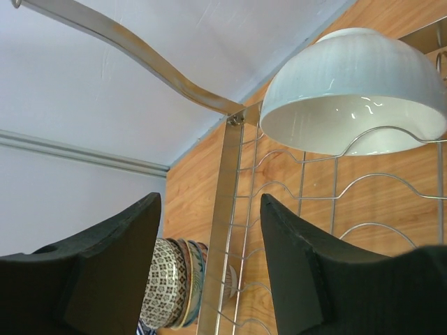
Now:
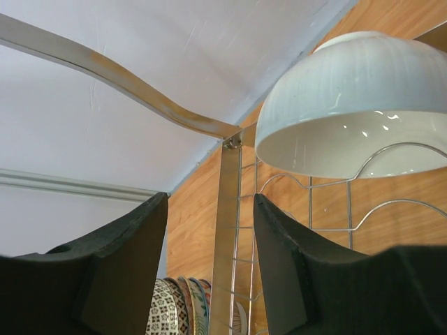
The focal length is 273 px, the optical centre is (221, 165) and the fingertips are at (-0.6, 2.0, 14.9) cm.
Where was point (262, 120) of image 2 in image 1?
[268, 97]
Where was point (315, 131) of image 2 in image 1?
[311, 109]
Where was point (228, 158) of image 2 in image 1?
[231, 134]
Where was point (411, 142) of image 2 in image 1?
[391, 125]
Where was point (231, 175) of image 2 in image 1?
[232, 150]
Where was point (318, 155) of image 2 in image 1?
[312, 132]
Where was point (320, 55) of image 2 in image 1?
[321, 46]
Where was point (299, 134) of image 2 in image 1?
[298, 110]
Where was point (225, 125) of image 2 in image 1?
[230, 103]
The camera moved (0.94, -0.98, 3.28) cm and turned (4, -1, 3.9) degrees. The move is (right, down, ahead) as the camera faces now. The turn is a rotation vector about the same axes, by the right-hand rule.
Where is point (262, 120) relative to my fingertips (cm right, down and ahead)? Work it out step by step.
In image 1: (268, 97)
Lens distortion: small
Corrected for the turn = (268, 97) rotated by (-4, 1, -3.9) degrees = (268, 114)
Disparity in x = 268 − 262 = 6 px, too small to triangulate
Estimated depth ≈ 15.5 cm
Right of the camera = (x − centre x) × depth ÷ focal length = (262 − 221) × 15.5 ÷ 273 = 2.3 cm
Down from the camera = (y − centre y) × depth ÷ focal length = (120 − 165) × 15.5 ÷ 273 = -2.6 cm
From the fingertips = (right, down, depth) − fingertips = (2.3, -2.6, 15.5) − (-0.6, 2.0, 14.9) = (2.9, -4.6, 0.6) cm
If I closed now, would that point be between the fingertips? no
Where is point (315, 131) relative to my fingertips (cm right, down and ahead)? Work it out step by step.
In image 1: (311, 109)
Lens distortion: small
Corrected for the turn = (311, 109) rotated by (-4, 1, -3.9) degrees = (312, 122)
Disparity in y = 122 − 131 = -9 px, too small to triangulate
Estimated depth ≈ 19.1 cm
Right of the camera = (x − centre x) × depth ÷ focal length = (315 − 221) × 19.1 ÷ 273 = 6.6 cm
Down from the camera = (y − centre y) × depth ÷ focal length = (131 − 165) × 19.1 ÷ 273 = -2.4 cm
From the fingertips = (right, down, depth) − fingertips = (6.6, -2.4, 19.1) − (-0.6, 2.0, 14.9) = (7.2, -4.4, 4.2) cm
If I closed now, would that point be between the fingertips? no
